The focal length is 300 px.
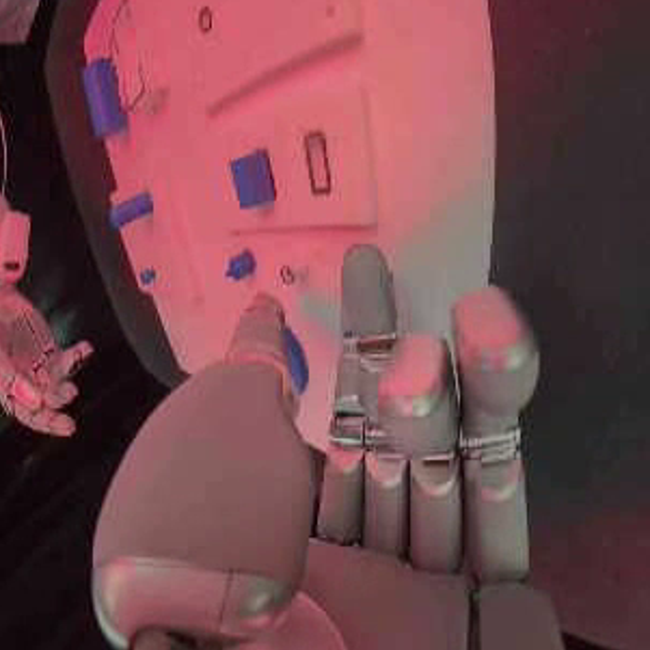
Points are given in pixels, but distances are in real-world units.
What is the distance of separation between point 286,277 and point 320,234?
0.093 feet

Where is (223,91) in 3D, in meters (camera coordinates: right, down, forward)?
(-0.058, -0.113, 0.150)

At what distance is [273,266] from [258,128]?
2.83 inches

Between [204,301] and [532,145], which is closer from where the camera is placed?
[532,145]

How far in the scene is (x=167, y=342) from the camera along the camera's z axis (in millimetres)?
385

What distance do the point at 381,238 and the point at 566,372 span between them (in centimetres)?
11.0

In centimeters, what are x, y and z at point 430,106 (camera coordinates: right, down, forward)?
(4.4, -7.4, 10.8)

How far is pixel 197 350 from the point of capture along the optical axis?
315 mm

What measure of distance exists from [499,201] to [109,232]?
1.597 feet

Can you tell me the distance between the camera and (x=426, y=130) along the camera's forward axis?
113mm

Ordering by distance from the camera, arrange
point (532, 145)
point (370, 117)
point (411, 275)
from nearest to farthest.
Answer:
point (532, 145) < point (370, 117) < point (411, 275)

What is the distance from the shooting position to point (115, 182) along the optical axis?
0.983ft

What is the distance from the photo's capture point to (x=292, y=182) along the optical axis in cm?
15.1

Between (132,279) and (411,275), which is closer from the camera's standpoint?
(411,275)

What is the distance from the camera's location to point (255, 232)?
7.44 inches

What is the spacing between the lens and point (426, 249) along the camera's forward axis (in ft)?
0.44

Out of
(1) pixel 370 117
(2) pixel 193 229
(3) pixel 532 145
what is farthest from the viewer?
(2) pixel 193 229

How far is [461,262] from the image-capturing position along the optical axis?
0.13m

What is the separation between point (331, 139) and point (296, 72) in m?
0.04

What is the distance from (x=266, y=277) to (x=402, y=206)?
0.10m

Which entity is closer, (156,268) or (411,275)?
(411,275)

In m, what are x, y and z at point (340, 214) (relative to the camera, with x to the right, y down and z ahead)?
(0.008, -0.044, 0.144)

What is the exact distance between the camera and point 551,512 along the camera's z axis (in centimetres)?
14.3
